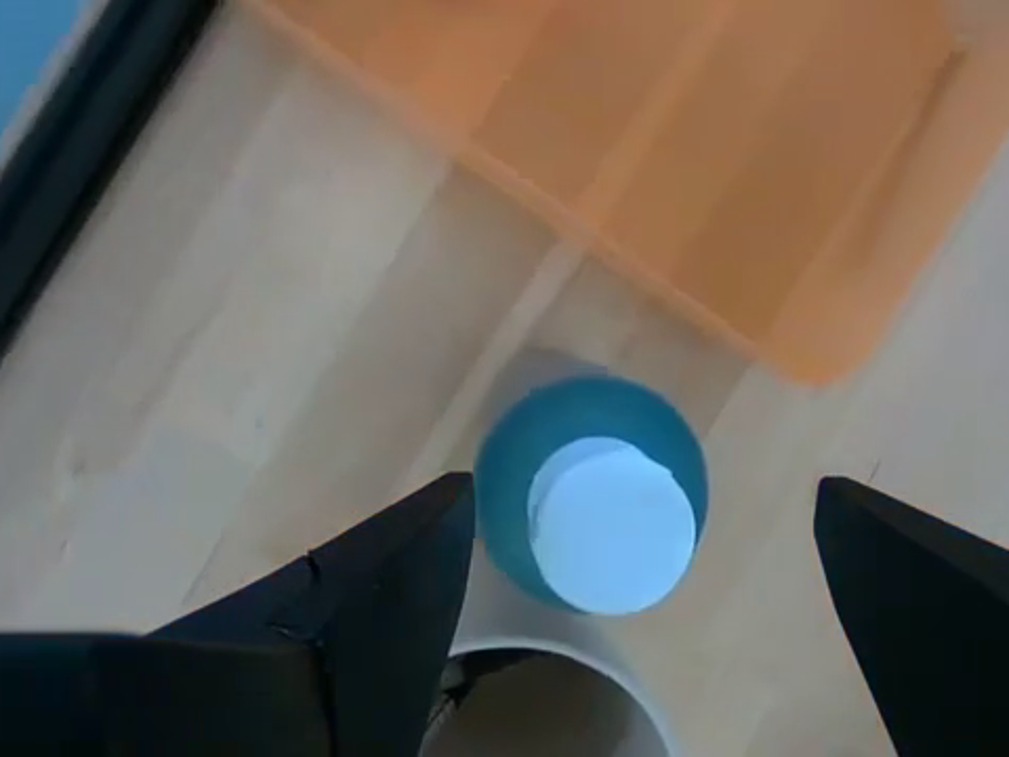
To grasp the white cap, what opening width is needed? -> 2.7 cm
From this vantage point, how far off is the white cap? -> 11.1 cm
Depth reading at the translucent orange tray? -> 26.9 cm
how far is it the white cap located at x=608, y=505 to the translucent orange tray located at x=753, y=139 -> 20.7 cm
